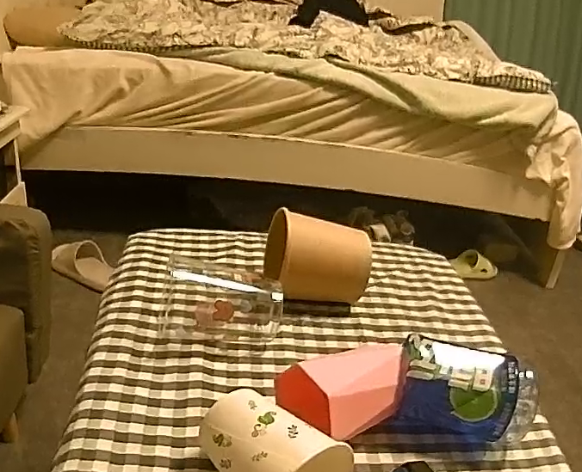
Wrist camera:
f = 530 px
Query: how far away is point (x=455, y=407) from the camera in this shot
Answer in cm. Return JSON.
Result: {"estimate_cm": 35.8}
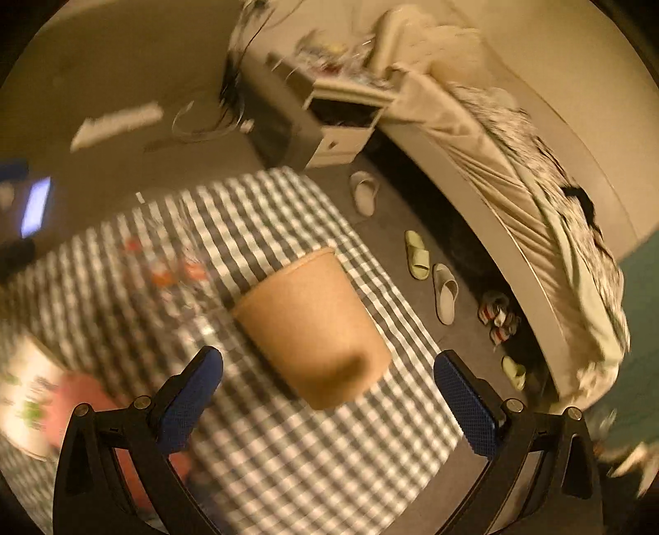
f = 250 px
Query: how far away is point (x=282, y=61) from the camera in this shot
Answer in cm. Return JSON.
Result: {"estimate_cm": 69.7}
